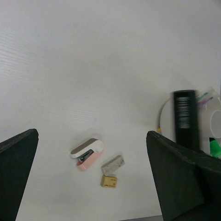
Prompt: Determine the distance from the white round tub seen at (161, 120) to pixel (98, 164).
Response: 191mm.

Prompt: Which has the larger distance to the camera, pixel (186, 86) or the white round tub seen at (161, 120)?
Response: Pixel (186, 86).

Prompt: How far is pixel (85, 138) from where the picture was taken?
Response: 363mm.

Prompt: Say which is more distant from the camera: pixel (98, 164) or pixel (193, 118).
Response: Pixel (98, 164).

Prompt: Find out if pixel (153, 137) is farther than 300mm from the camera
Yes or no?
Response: No.

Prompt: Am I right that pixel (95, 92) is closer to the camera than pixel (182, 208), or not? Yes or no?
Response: No.

